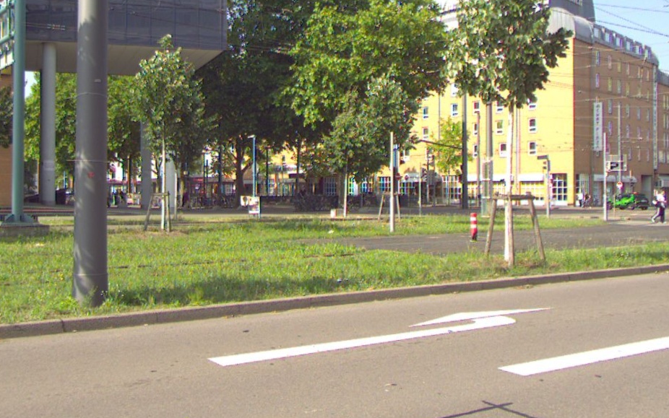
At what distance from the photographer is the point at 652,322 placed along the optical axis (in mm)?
8187

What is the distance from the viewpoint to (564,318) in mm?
8181

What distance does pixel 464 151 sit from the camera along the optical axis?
83141 mm

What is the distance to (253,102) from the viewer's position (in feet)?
176

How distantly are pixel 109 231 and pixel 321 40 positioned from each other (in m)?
28.6

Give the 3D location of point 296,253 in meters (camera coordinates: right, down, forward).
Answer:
(-0.87, 0.92, 15.60)

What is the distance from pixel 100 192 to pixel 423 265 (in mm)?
6423

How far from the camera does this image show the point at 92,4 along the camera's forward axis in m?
7.56

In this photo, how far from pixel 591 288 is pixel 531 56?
3.70 metres

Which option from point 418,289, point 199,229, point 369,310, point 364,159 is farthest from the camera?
point 364,159

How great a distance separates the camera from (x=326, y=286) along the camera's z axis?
29.5 ft

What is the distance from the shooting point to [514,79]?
12.4m

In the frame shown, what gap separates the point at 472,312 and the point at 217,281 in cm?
306

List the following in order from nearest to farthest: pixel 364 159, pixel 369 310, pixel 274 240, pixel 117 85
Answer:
pixel 369 310 < pixel 274 240 < pixel 364 159 < pixel 117 85

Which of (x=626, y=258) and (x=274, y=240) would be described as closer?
(x=626, y=258)

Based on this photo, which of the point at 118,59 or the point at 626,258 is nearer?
the point at 626,258

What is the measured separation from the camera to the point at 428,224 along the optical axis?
26.8 metres

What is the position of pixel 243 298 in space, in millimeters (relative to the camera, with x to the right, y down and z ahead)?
(-1026, 961, 7906)

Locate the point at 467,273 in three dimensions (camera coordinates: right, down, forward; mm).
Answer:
(1845, 873, 10728)

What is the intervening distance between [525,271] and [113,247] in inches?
365

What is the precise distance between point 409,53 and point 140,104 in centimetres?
3359

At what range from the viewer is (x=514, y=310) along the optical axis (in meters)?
8.45
